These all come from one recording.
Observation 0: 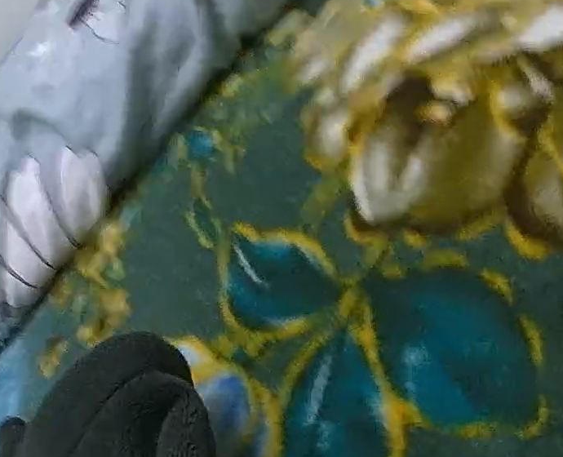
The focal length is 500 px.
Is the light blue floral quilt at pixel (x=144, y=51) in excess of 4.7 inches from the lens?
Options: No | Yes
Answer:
Yes
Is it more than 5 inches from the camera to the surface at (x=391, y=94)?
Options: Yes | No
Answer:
Yes
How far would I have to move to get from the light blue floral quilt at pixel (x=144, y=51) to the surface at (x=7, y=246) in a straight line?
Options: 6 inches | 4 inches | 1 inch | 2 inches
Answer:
6 inches
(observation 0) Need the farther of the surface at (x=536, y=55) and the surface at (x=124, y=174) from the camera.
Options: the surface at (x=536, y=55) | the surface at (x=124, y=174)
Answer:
the surface at (x=124, y=174)
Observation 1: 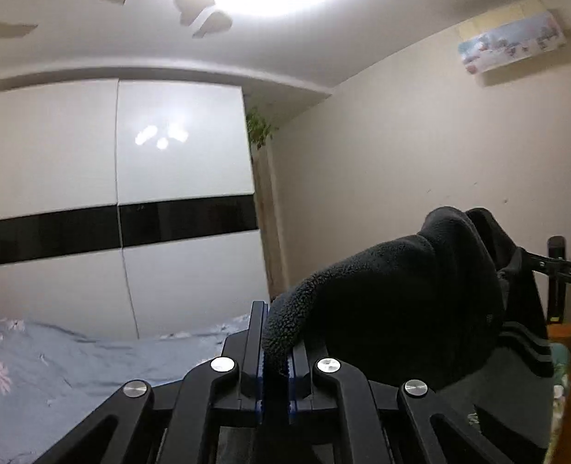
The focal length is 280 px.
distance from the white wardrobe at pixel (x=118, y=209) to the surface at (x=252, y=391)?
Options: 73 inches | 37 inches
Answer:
73 inches
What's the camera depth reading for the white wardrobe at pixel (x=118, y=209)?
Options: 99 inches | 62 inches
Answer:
62 inches
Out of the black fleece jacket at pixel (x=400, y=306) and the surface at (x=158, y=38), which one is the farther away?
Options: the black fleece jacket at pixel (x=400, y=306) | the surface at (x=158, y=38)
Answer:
the surface at (x=158, y=38)
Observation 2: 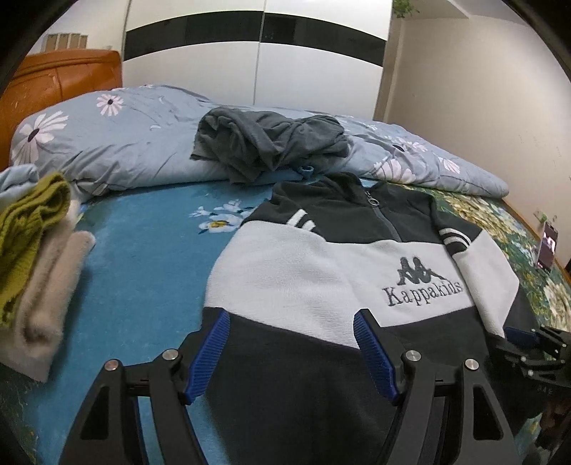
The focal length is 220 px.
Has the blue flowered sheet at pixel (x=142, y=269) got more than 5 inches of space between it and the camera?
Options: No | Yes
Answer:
Yes
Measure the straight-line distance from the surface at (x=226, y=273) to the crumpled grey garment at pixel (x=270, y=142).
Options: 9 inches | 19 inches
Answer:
9 inches
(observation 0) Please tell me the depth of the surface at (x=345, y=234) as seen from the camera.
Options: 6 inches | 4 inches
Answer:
6 inches
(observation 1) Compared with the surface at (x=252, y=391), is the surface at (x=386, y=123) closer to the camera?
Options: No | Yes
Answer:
No
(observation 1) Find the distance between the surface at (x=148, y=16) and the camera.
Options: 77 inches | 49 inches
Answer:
49 inches
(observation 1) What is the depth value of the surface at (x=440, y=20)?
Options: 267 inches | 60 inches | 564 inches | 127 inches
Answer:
60 inches
